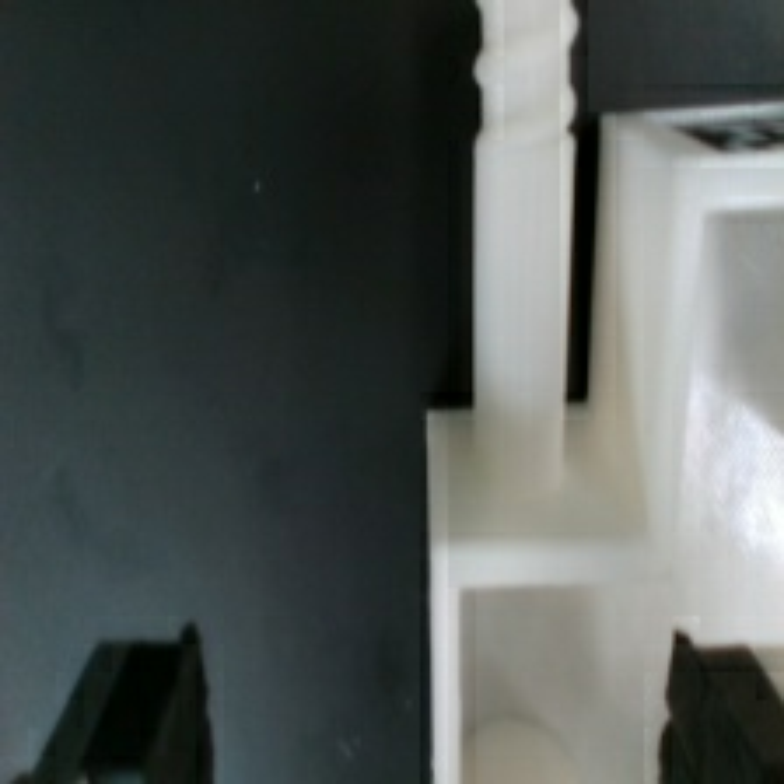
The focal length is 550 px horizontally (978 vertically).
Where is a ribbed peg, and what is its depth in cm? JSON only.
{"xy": [519, 176], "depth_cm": 8.0}
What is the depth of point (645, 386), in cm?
8.1
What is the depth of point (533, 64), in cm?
7.7
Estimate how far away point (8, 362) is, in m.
0.11
